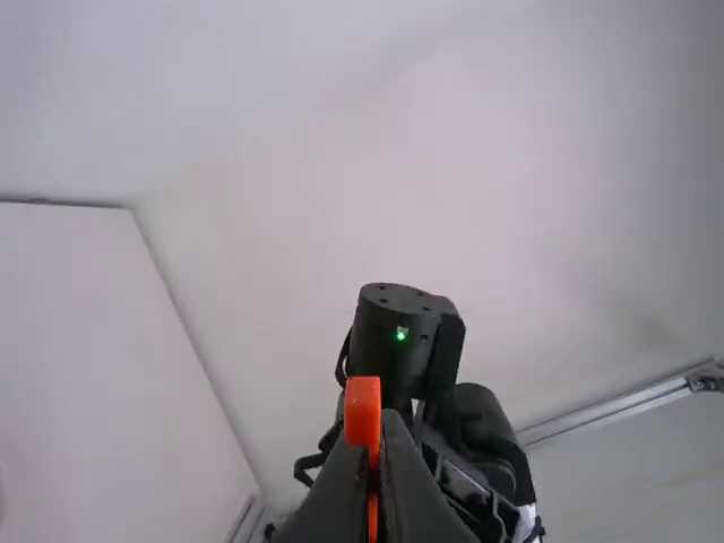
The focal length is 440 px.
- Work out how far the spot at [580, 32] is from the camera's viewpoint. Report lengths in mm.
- ~845 millimetres
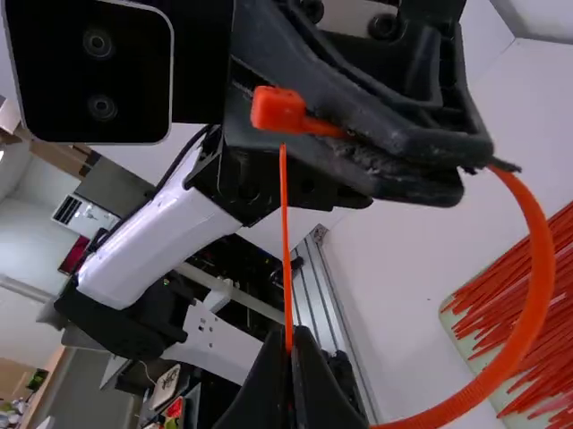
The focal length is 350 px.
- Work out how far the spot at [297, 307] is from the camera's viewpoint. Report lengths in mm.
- ~837 millimetres
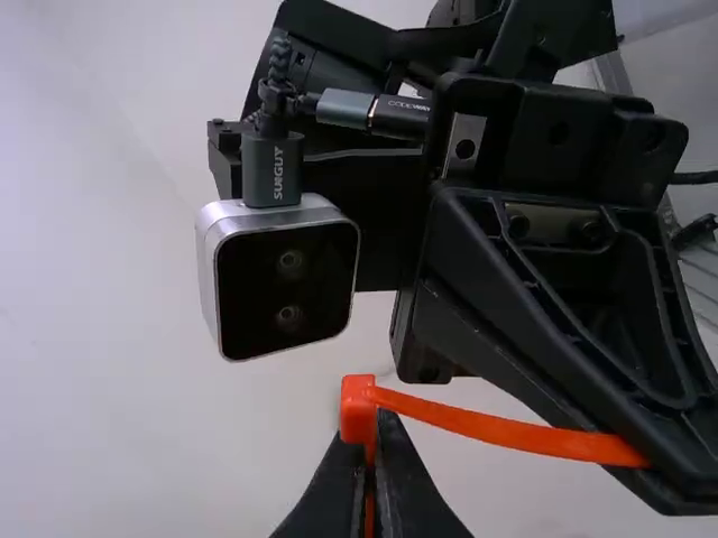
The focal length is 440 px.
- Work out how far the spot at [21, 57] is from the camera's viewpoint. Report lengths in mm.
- ~659 millimetres
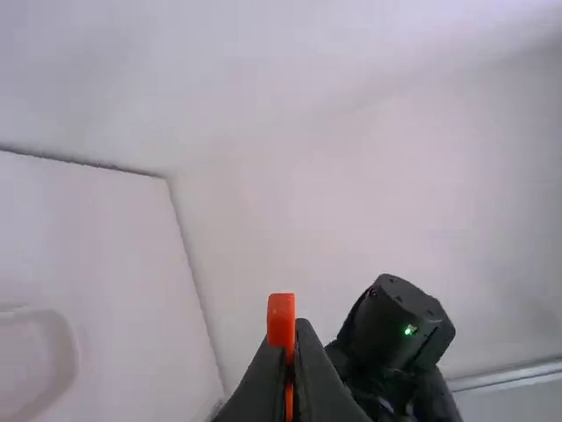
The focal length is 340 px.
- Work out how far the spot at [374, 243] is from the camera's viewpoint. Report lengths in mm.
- ~966 millimetres
